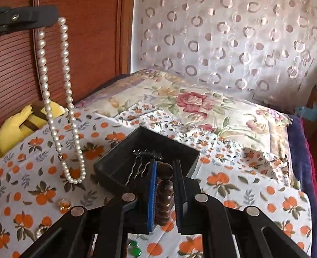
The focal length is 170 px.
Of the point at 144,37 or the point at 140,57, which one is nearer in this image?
the point at 144,37

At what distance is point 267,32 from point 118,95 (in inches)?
66.73

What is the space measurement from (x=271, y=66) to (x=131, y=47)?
6.151ft

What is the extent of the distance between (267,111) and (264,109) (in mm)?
28

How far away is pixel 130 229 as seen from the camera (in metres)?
0.07

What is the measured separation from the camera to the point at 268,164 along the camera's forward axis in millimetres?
594

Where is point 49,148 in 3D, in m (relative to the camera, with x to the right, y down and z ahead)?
(-0.253, 0.048, 0.324)

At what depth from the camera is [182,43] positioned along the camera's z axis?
1.84m

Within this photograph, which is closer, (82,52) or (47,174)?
(47,174)

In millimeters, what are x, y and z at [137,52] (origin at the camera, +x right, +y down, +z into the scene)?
(-309, -1066, 2159)

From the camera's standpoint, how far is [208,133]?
0.84 m

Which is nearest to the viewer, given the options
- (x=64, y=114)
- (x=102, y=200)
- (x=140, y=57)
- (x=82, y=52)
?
(x=102, y=200)

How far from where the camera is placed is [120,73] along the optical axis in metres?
1.37

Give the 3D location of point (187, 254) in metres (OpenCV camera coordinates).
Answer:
(0.039, 0.176, 0.181)

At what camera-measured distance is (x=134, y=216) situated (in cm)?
7.1

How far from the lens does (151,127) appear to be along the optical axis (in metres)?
0.76

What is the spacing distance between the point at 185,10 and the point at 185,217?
83.53 inches

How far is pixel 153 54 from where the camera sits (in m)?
2.08

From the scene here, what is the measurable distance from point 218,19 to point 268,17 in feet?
1.96

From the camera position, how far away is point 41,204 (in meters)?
0.22

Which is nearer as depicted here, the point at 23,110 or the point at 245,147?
the point at 23,110

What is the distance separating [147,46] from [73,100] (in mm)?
1463

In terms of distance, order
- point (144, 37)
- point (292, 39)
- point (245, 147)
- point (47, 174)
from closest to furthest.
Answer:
1. point (47, 174)
2. point (245, 147)
3. point (292, 39)
4. point (144, 37)
